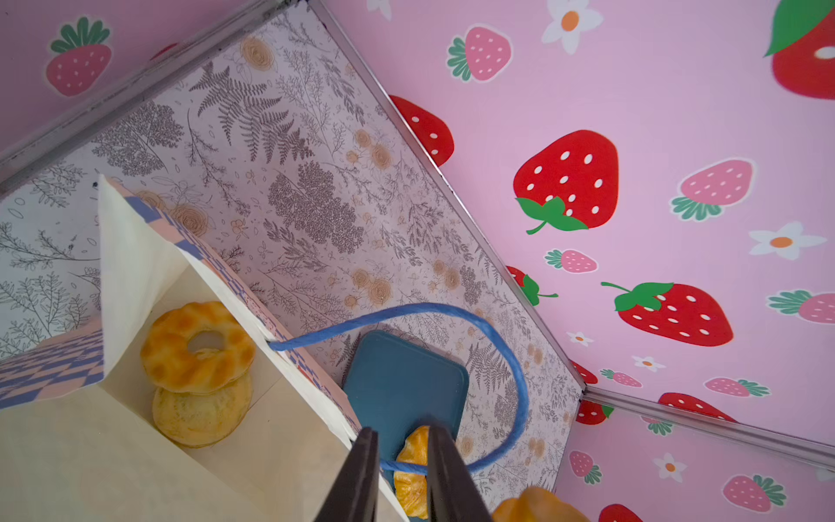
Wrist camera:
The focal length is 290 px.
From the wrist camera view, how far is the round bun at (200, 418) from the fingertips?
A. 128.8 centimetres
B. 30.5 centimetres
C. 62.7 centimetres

B

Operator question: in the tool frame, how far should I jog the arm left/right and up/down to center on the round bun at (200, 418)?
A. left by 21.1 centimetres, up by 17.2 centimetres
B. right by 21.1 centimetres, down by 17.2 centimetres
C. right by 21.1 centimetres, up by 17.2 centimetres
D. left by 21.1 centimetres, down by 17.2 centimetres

D

